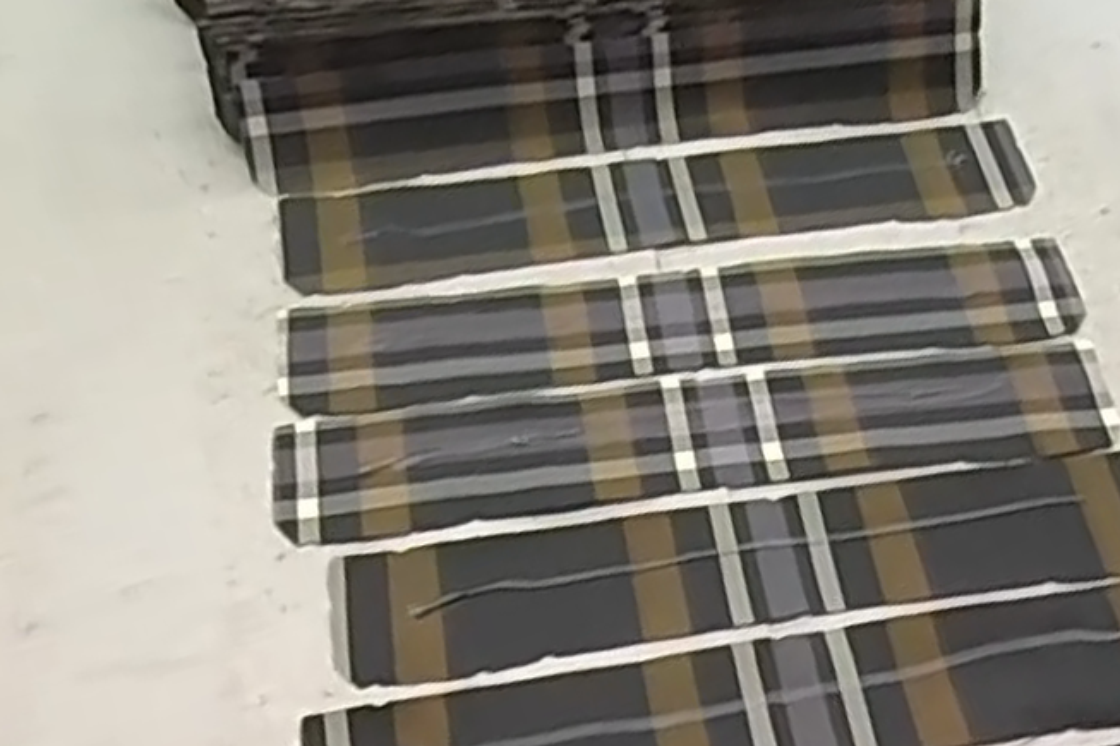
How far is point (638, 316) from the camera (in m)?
0.39
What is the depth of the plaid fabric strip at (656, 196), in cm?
41.9
